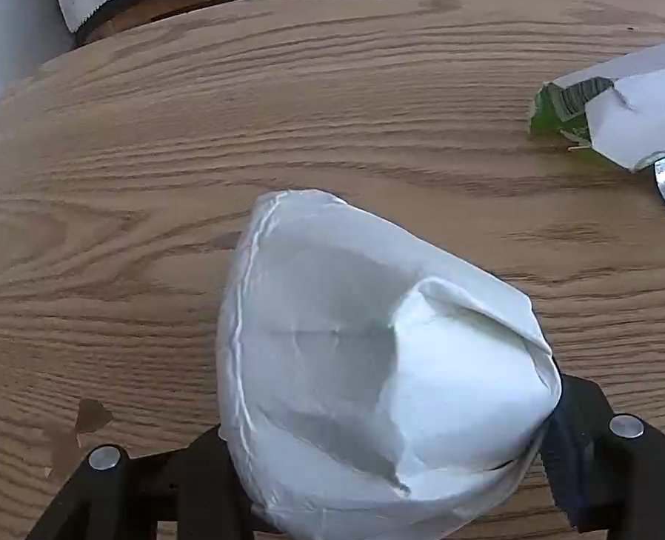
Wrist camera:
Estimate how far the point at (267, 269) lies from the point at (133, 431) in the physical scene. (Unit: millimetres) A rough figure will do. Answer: Somewhere around 104 mm.
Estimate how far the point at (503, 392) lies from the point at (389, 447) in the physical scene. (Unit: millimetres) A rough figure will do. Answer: Somewhere around 24 mm.
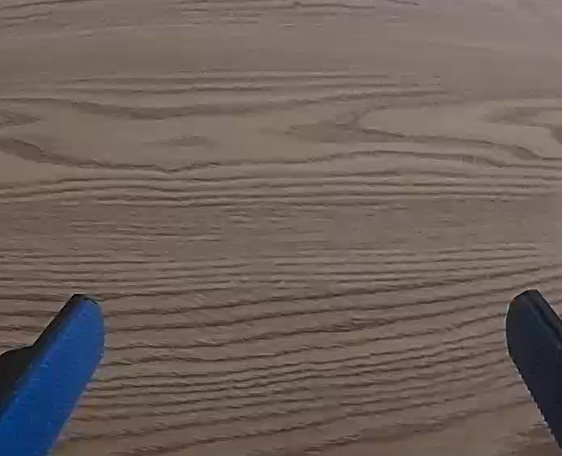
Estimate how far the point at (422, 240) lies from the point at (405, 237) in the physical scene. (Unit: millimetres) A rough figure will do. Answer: Somewhere around 7 mm.
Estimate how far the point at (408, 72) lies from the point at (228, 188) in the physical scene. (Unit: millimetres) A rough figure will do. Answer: Somewhere around 143 mm.
